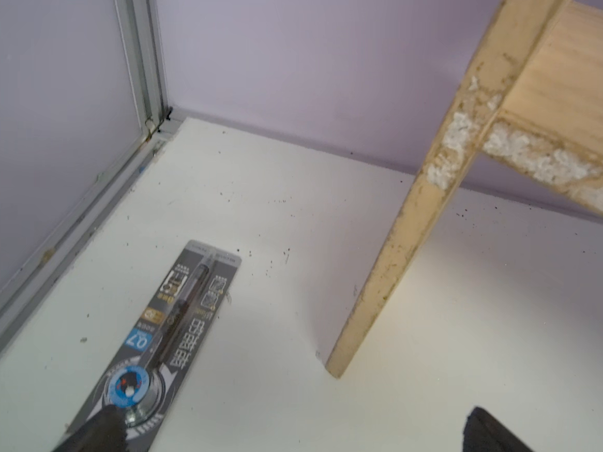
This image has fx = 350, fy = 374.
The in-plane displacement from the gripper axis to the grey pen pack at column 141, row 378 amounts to 0.108 meters left and 0.115 meters down.
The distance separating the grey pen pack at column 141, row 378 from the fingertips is 0.193 meters.
